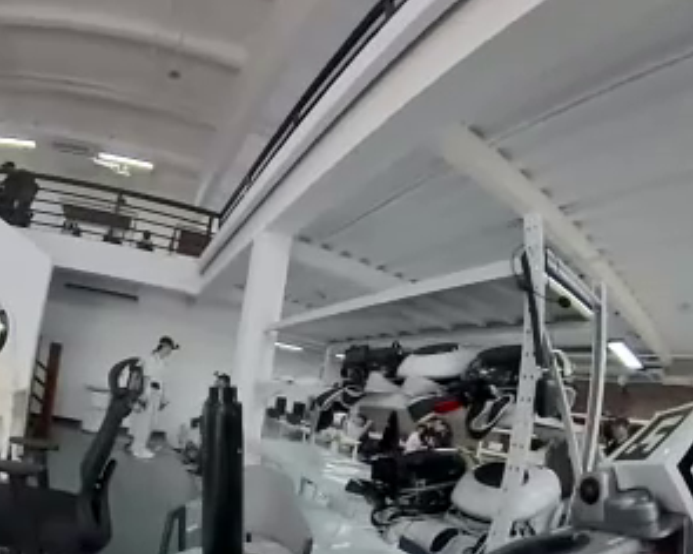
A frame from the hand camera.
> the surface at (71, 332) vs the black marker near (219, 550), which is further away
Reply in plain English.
The surface at (71, 332) is further.
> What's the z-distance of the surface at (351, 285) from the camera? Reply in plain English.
Close to 426 centimeters.
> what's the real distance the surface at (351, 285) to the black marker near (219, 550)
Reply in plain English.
~419 centimeters
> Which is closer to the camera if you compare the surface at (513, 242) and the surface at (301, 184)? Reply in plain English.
I'd say the surface at (301, 184).
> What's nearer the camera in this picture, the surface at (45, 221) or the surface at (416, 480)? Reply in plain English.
The nearer one is the surface at (416, 480).
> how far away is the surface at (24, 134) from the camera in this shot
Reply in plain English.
585 centimeters, roughly.
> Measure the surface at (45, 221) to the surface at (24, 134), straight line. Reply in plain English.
371 centimeters
